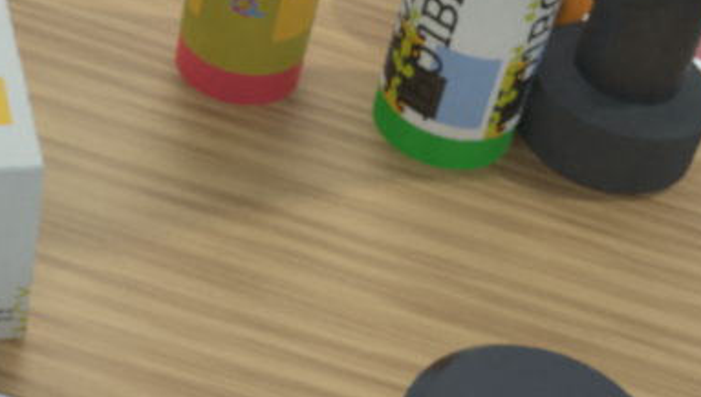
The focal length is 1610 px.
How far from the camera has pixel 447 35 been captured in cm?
56.8

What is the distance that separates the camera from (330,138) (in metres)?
0.604

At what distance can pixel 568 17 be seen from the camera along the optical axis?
64.0 centimetres

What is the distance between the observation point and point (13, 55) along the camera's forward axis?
0.486m
